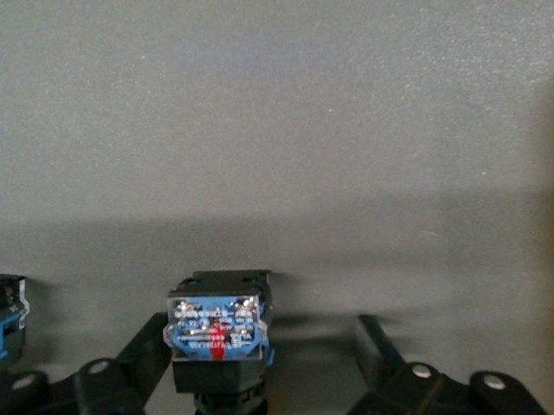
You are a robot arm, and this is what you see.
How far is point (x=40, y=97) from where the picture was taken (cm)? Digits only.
14.0
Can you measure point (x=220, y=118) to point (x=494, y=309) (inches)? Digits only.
5.5
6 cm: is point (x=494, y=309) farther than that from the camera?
Yep
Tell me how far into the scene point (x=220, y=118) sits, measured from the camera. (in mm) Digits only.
136
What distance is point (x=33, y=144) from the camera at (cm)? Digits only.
14.4
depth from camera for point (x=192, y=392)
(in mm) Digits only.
120
